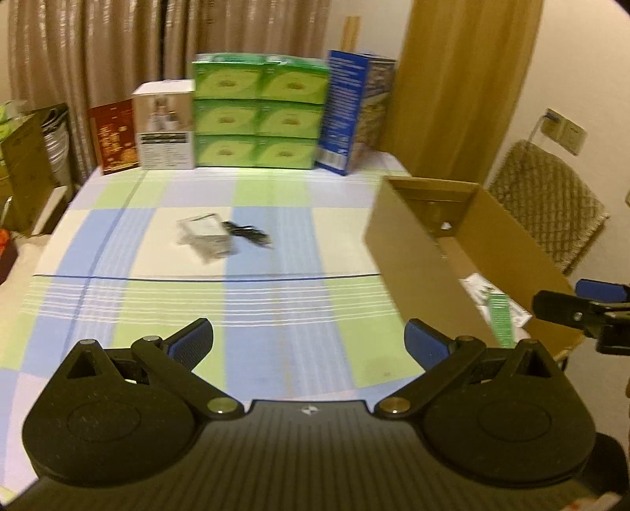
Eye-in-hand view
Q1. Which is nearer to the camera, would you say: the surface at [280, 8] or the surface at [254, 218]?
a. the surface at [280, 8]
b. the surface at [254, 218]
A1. b.

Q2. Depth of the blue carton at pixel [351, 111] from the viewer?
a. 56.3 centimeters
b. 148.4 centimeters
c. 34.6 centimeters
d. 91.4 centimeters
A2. a.

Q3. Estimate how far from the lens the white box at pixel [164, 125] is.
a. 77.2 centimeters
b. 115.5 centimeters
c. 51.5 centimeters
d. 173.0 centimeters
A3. c.

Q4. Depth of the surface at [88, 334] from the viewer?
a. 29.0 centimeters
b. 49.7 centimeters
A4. a.

